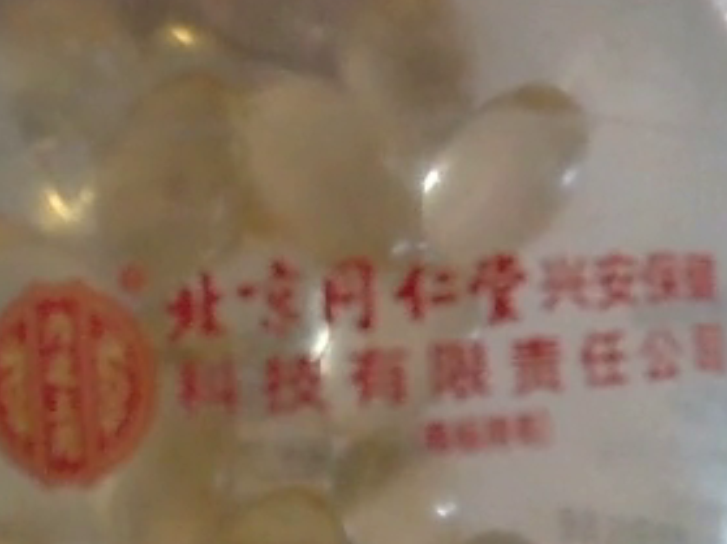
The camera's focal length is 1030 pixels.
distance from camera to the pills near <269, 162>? 1.9 inches
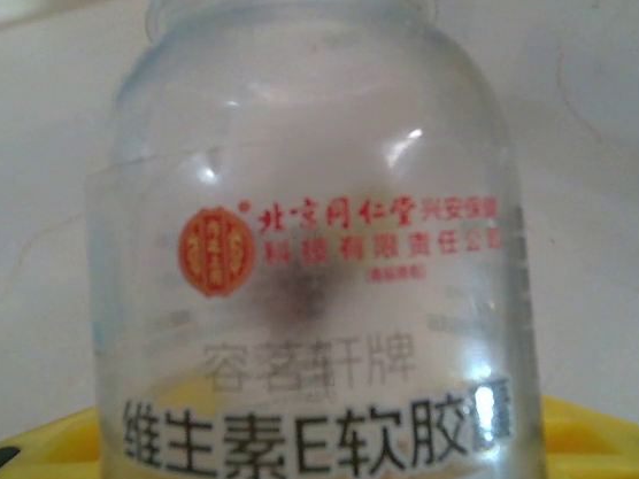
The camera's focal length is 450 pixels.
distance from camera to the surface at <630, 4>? 20.5 inches
